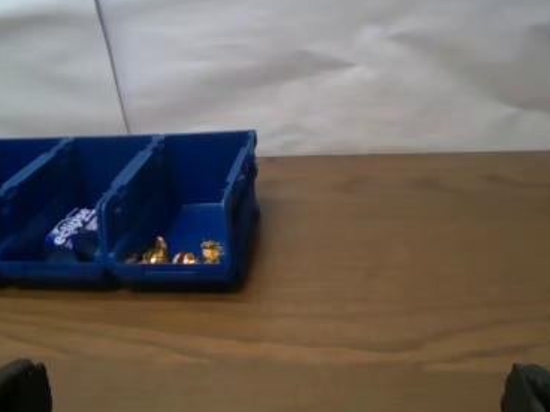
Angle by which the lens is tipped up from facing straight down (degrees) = 62
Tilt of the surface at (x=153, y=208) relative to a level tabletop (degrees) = 88
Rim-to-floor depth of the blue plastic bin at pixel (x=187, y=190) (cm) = 7.8
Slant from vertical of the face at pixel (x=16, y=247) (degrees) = 6
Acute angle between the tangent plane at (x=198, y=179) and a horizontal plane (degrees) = 86
